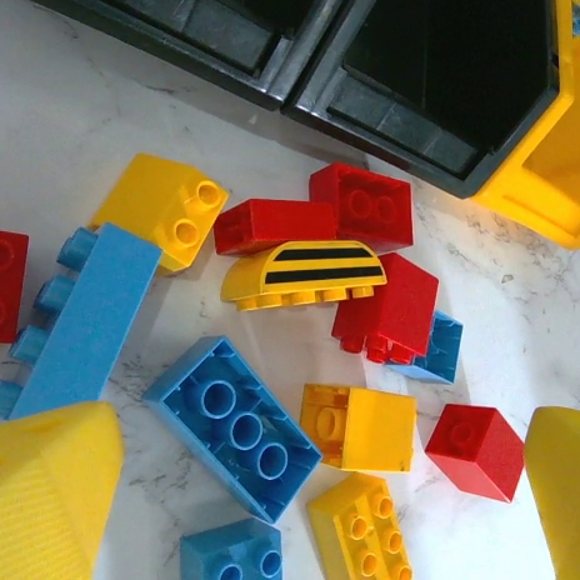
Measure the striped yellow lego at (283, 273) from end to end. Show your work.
Real size ≈ 6.6 cm
Endpoints: (223, 280), (380, 264)
Size in the image = √((380 - 223)² + (280 - 264)²) = 158 px
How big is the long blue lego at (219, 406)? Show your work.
Real size ≈ 6.6 cm
Endpoints: (176, 361), (298, 488)
Size in the image = √((298 - 176)² + (488 - 361)²) = 176 px
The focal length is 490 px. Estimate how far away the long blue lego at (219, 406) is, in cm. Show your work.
Distance from the camera = focal length · real size / size in the image = 490 · 6.6 / 176 = 18.4 cm
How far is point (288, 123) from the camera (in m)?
0.231
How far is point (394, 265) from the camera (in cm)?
21.6
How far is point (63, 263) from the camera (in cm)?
15.4
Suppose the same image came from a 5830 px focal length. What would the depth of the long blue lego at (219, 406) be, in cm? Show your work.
Distance from the camera = focal length · real size / size in the image = 5830 · 6.6 / 176 = 218.6 cm
